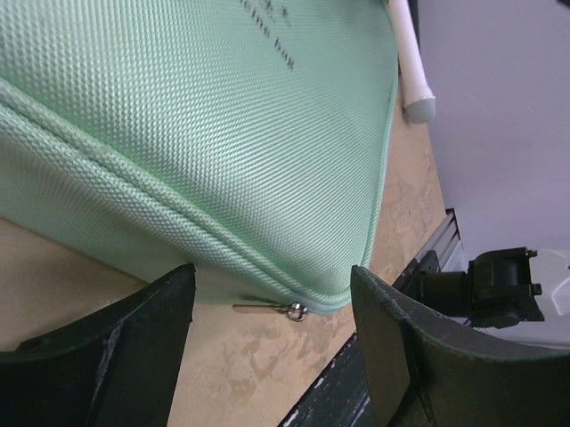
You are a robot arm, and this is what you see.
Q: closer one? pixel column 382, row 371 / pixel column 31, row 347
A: Looks like pixel column 31, row 347.
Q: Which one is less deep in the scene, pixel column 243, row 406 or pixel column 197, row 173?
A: It's pixel column 197, row 173.
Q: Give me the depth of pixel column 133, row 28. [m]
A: Close to 0.10 metres.
